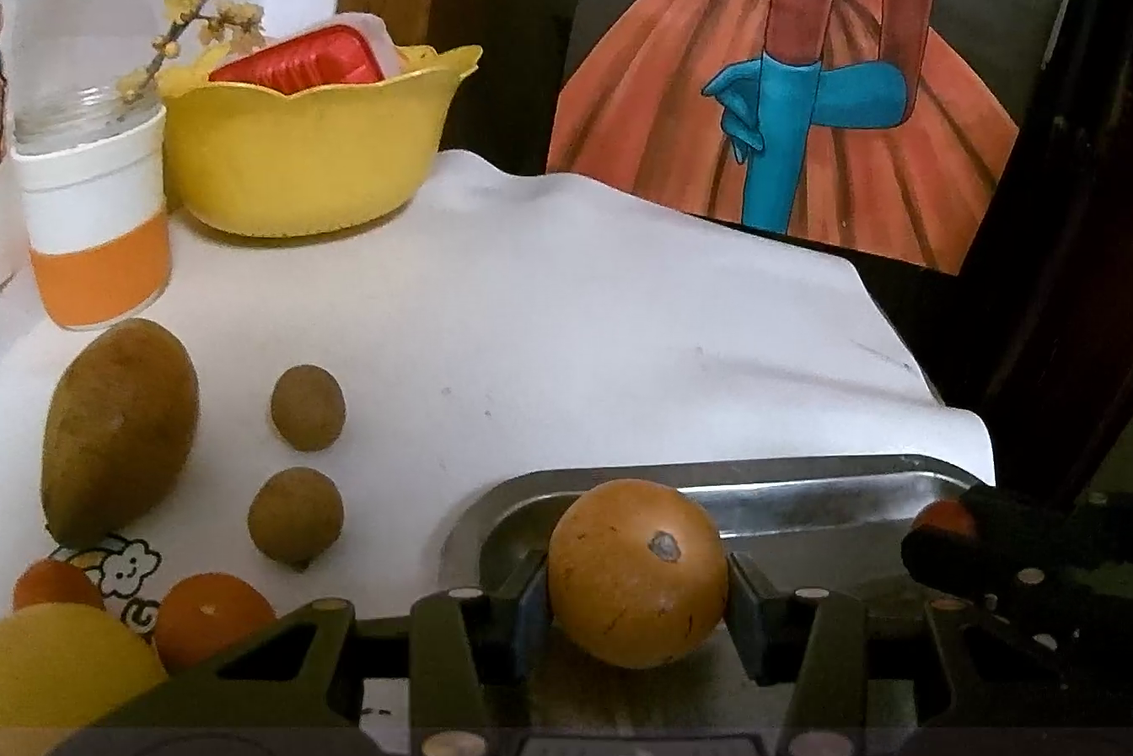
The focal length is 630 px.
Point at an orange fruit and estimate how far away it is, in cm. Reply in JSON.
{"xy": [208, 612], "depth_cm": 11.5}
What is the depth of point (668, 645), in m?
0.13
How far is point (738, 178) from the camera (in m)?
0.71
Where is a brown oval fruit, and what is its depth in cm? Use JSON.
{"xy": [639, 581], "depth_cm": 13.1}
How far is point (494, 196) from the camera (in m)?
0.41
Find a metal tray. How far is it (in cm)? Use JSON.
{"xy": [812, 521], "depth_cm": 21.2}
